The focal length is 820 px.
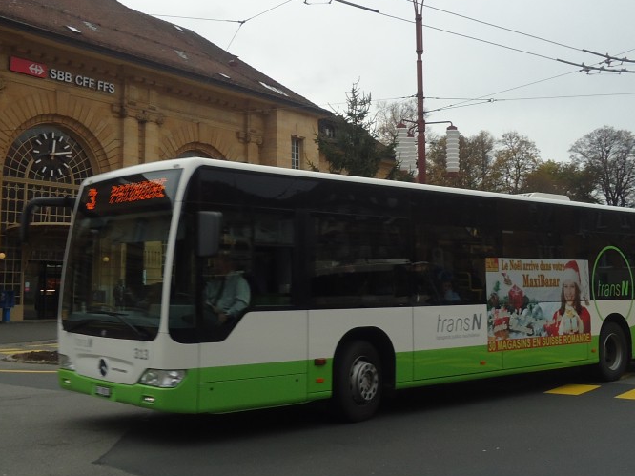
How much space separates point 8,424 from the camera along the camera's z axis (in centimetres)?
910

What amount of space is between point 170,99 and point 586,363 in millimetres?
27738

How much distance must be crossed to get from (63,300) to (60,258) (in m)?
25.0

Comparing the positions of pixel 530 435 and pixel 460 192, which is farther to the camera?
pixel 460 192

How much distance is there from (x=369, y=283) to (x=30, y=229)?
22.9 meters

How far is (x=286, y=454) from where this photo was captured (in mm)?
7899

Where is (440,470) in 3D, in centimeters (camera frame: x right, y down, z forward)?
(107, 201, 727)

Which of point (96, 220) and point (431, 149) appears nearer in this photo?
point (96, 220)

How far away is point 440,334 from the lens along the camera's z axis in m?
10.6

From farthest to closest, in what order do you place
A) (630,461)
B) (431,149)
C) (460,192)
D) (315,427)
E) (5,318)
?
(431,149) → (5,318) → (460,192) → (315,427) → (630,461)

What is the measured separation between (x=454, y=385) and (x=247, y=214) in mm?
6226

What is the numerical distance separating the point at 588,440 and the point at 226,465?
385 centimetres

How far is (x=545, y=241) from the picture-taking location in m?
12.5

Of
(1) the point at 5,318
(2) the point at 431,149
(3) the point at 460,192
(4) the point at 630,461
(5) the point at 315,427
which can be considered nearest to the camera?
(4) the point at 630,461

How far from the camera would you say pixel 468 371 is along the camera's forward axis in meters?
11.0

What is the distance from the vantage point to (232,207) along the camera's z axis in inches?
335

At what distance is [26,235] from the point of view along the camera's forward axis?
391 inches

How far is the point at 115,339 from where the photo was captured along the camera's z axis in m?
8.39

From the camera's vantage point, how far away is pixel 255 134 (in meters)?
41.6

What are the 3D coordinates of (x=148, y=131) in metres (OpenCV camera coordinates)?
(-7.48, -4.72, 35.65)

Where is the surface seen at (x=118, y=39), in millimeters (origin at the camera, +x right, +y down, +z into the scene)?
(-8669, -8641, 34886)

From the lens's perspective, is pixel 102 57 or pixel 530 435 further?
pixel 102 57

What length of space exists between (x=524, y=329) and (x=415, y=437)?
12.5 ft
